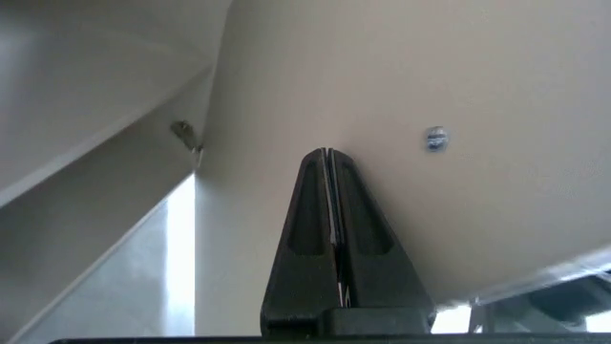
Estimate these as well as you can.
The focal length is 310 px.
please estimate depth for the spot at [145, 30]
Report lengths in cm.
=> 44.6 centimetres
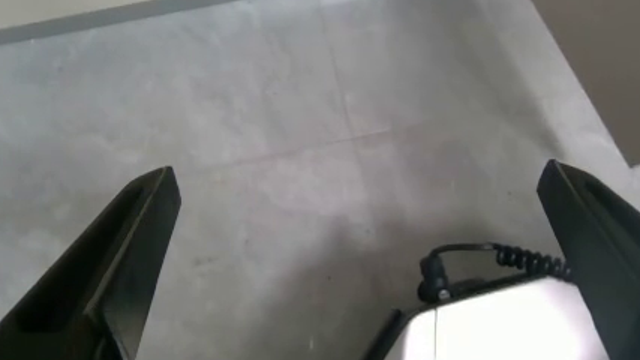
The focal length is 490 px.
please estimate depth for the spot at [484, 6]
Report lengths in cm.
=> 82.3 centimetres
